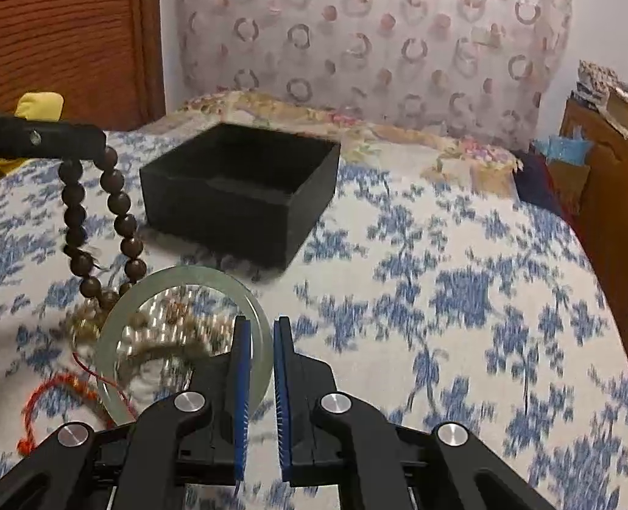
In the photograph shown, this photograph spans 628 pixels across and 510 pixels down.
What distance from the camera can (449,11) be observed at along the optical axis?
1615 mm

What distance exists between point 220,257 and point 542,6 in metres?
2.199

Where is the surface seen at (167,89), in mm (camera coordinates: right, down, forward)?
(-930, -1080, 2143)

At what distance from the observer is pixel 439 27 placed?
5.526 ft

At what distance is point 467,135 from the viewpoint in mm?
1987

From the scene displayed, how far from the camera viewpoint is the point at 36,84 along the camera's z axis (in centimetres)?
74.3

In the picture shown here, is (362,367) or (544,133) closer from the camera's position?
(362,367)

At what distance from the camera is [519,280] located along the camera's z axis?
0.288 meters

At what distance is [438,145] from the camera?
1.301 m

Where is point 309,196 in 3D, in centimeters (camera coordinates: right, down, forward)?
(-0.3, -4.3, 28.0)

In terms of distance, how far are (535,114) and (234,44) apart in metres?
1.815

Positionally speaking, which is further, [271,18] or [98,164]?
[271,18]

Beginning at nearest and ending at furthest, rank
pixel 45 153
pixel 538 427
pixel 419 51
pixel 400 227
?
pixel 45 153 < pixel 538 427 < pixel 400 227 < pixel 419 51

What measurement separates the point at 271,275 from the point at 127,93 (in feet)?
4.136

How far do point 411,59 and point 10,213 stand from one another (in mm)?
2043

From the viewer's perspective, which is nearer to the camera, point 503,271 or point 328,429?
point 328,429

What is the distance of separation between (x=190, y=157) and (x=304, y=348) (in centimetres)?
21.1

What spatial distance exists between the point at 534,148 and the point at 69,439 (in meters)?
2.108

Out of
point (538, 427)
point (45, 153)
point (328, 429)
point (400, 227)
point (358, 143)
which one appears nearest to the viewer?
point (328, 429)

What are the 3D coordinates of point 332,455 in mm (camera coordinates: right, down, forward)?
(5, 43, 72)

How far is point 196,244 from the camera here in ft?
0.948

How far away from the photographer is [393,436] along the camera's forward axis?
0.072 m

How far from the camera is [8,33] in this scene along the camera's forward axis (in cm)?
58.0
